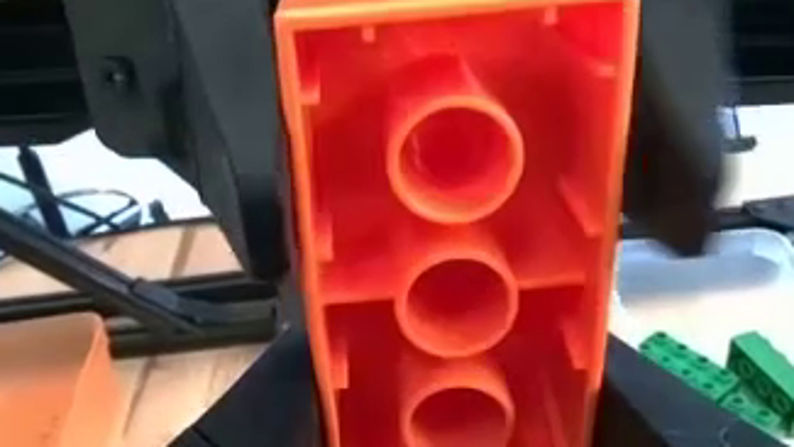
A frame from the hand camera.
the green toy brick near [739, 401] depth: 491 mm
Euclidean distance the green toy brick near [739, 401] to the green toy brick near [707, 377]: 24 mm
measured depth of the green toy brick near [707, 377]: 508 mm
